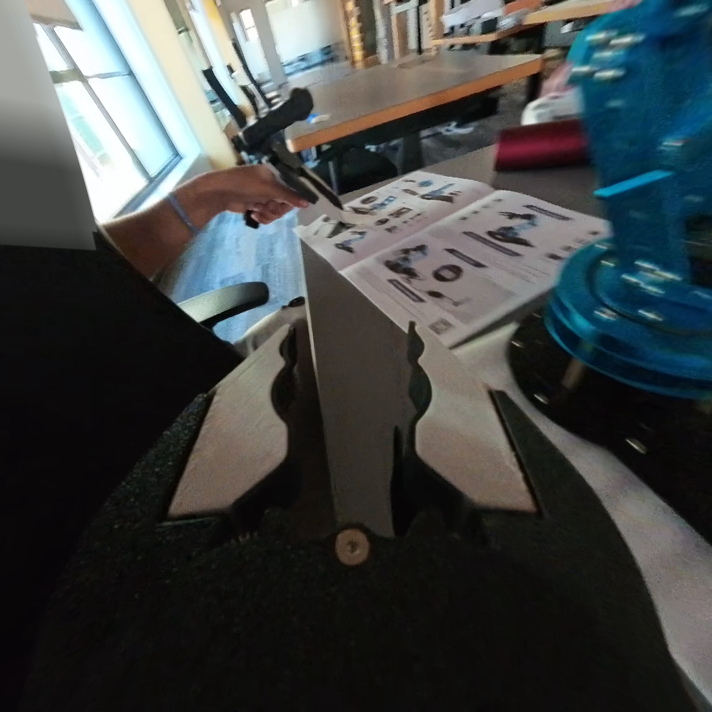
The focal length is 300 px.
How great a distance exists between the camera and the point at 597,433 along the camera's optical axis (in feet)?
0.634

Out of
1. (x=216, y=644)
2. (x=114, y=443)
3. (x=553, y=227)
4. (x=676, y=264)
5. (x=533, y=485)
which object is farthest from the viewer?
(x=553, y=227)

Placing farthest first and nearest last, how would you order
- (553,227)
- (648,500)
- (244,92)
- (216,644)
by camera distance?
1. (244,92)
2. (553,227)
3. (648,500)
4. (216,644)

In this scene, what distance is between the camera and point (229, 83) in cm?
388.2

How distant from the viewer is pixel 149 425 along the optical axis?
10.52 inches

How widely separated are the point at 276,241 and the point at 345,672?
98.49 inches

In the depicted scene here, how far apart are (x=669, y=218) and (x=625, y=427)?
12.5 cm

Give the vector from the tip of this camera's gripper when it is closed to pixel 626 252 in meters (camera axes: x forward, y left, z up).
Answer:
(0.006, -0.144, 0.040)

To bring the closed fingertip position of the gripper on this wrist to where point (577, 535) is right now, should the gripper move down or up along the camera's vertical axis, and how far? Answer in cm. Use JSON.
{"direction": "down", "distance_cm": 4.9}

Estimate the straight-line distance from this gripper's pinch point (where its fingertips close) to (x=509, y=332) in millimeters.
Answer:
189

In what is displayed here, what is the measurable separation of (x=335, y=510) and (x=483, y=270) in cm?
30.0

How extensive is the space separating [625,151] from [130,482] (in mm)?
220

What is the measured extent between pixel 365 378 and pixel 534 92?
3006 mm

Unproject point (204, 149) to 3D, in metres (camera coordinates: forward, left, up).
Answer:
(3.935, 1.996, 2.719)

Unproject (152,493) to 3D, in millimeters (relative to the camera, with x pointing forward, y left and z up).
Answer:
(64, 44, -29)

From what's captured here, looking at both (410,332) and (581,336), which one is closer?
(410,332)

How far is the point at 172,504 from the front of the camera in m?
0.062

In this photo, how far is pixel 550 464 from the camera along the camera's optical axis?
0.229ft

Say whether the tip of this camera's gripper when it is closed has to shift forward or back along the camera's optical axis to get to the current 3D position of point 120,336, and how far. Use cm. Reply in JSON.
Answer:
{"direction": "forward", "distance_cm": 11.7}

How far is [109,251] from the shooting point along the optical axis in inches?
11.52

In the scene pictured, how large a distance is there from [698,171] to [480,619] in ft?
0.724

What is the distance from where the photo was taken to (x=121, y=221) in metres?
0.432

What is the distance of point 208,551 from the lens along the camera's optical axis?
0.179 ft

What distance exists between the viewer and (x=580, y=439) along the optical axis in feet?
0.657

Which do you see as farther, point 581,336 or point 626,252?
point 581,336

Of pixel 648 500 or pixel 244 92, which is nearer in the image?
pixel 648 500

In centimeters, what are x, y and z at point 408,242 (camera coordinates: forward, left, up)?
(42.8, -7.5, 16.3)
